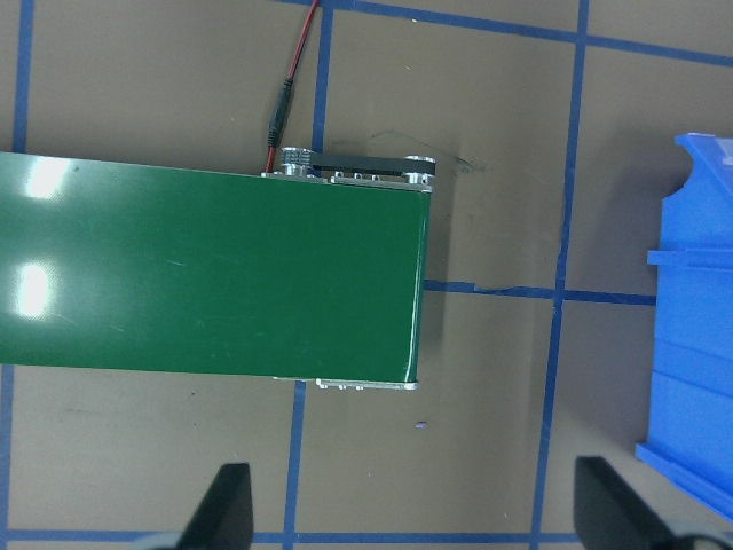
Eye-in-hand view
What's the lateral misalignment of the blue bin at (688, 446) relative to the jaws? right: 269 mm
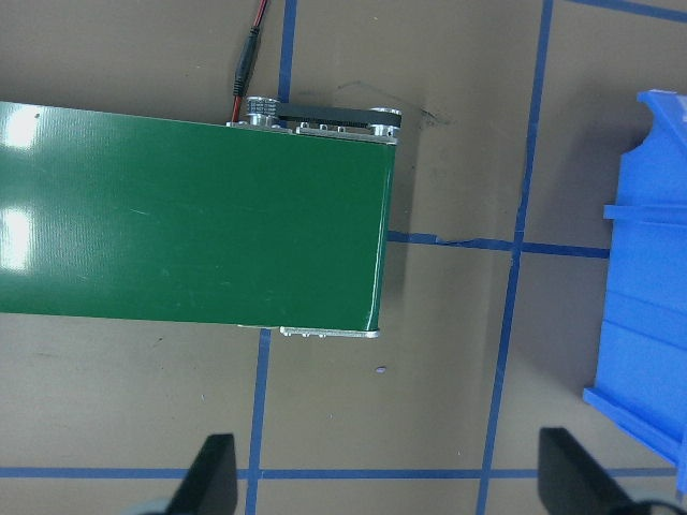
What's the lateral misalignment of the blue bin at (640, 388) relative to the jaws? right: 257 mm
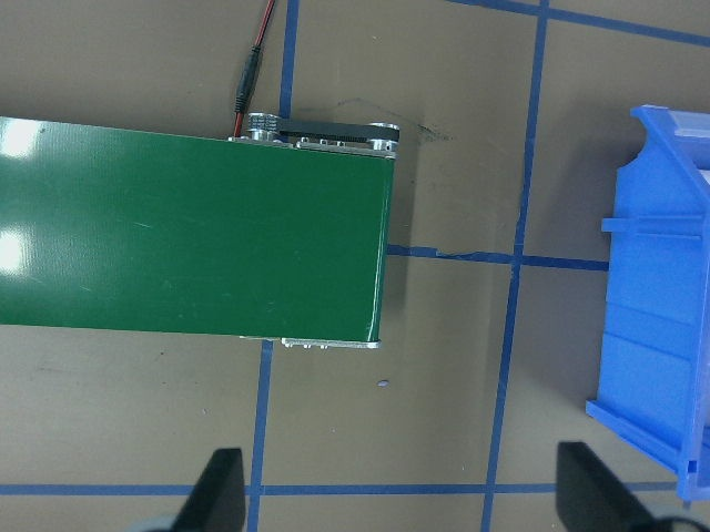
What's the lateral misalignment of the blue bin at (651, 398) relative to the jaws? right: 250 mm
